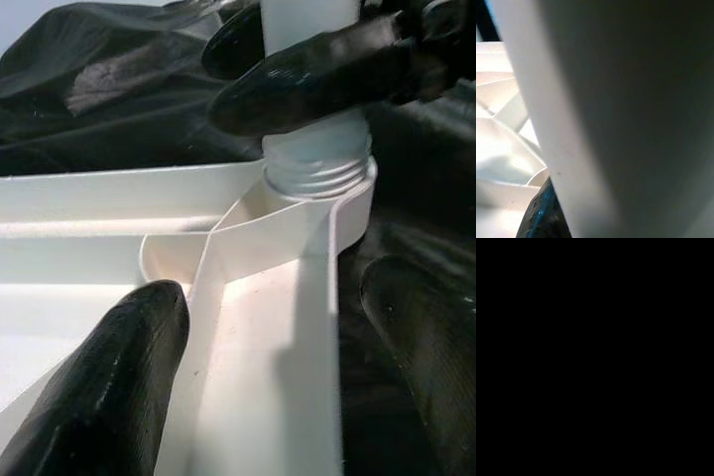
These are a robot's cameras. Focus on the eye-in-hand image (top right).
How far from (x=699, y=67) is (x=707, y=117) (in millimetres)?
11

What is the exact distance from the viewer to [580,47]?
0.043 meters

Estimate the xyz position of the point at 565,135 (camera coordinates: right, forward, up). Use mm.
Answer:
(-7, 52, -4)

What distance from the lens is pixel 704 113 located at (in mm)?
46

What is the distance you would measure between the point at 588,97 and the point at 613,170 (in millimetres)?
18

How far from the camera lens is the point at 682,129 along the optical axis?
0.047m

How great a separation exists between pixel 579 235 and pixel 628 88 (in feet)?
0.138

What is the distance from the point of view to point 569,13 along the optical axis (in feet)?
0.135

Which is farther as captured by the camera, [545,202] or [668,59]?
[545,202]

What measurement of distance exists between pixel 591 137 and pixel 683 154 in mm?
21

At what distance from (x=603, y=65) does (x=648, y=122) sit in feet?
0.047

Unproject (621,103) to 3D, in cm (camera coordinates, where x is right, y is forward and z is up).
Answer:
(0.5, 4.4, 0.3)

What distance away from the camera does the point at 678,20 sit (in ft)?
0.127

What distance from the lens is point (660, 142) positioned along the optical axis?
1.88 inches

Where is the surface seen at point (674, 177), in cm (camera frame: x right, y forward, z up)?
(1.8, 5.2, -1.4)

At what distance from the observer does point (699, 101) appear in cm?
4.5

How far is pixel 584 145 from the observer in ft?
0.165

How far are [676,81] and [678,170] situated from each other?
0.021 metres

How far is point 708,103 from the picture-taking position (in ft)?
0.149

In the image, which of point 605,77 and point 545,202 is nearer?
point 605,77
